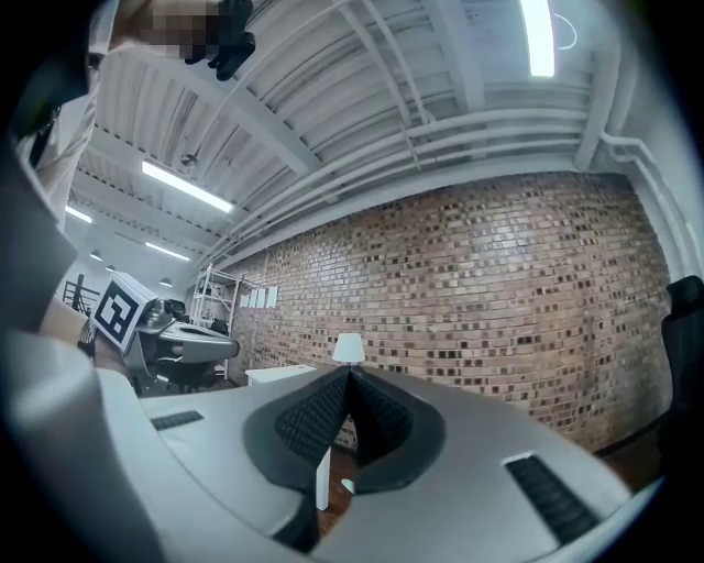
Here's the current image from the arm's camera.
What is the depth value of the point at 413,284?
About 1.15 meters
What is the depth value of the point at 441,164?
About 1.26 meters
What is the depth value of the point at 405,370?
About 1.01 meters
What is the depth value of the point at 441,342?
About 0.95 meters
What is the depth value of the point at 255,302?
About 2.10 meters
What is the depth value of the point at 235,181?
About 1.69 meters
